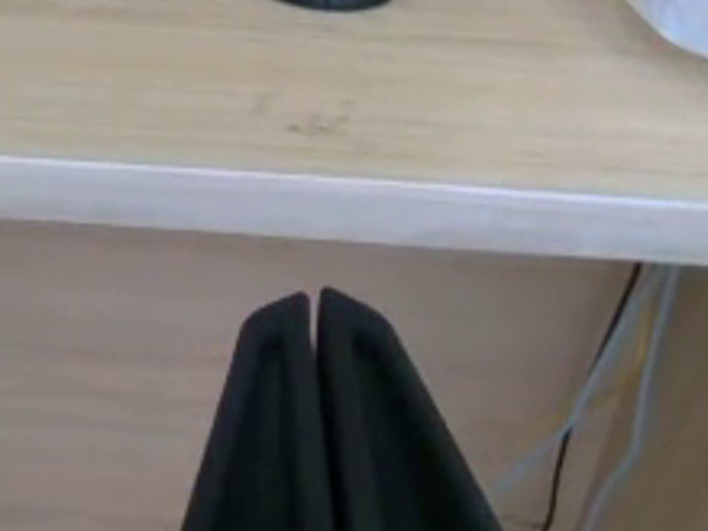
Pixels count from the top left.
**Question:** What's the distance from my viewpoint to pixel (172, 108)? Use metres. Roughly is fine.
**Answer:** 0.30 meters.

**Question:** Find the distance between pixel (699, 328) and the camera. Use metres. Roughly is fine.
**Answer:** 0.81 meters.

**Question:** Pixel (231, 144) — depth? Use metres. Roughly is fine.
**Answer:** 0.29 meters.

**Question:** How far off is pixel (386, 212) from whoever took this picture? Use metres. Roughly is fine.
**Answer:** 0.28 meters.

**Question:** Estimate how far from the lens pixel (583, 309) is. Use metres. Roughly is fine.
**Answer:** 0.92 meters.

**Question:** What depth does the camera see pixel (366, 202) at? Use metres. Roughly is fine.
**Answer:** 0.28 meters.

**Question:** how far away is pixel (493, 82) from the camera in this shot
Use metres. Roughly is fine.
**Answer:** 0.33 meters.

